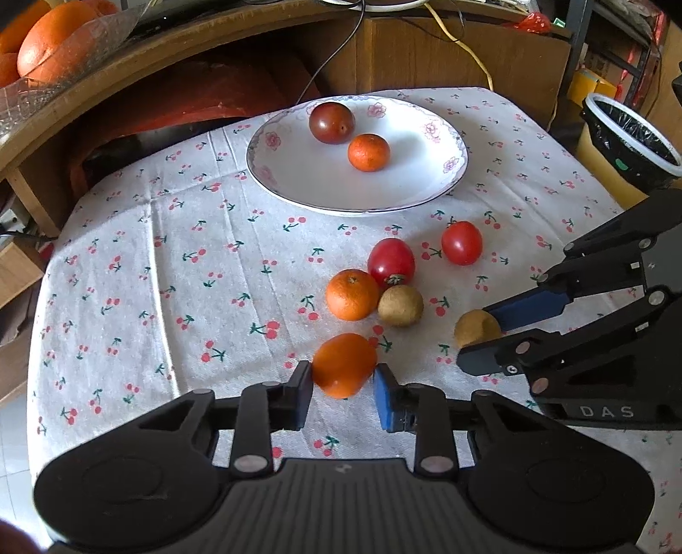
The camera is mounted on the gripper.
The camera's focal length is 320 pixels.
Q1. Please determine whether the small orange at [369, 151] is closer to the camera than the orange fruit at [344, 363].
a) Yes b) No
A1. b

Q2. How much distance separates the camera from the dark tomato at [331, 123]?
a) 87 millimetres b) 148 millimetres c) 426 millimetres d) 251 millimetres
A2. d

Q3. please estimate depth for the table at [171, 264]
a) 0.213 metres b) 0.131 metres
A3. a

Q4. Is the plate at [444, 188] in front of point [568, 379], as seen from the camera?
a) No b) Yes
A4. a

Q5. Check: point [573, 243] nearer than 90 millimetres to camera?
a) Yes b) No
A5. b

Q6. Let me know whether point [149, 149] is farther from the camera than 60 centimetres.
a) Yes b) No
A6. b

